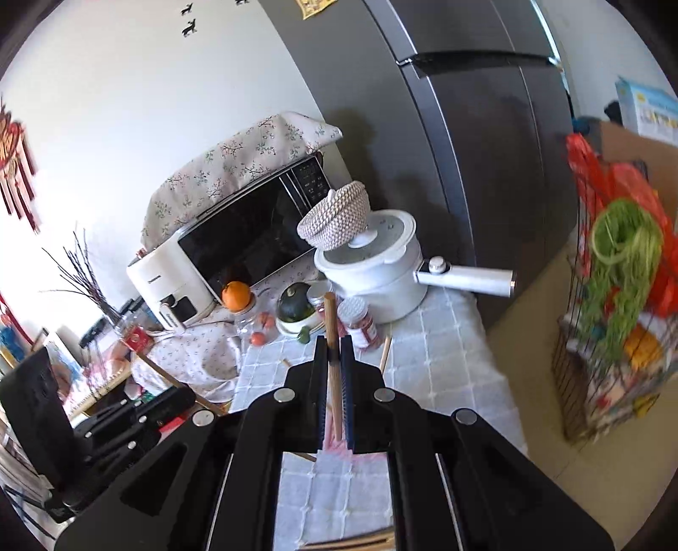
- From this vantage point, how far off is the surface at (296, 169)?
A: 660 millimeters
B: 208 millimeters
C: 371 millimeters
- A
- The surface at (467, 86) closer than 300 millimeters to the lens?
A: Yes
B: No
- B
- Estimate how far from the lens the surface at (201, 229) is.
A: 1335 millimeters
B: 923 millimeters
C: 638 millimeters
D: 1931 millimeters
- C
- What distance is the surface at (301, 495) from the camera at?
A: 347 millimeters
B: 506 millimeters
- A
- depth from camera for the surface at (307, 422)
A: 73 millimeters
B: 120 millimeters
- A
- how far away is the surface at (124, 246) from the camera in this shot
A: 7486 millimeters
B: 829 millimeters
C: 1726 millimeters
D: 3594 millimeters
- B
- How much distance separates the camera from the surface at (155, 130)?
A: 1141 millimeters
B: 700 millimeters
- B
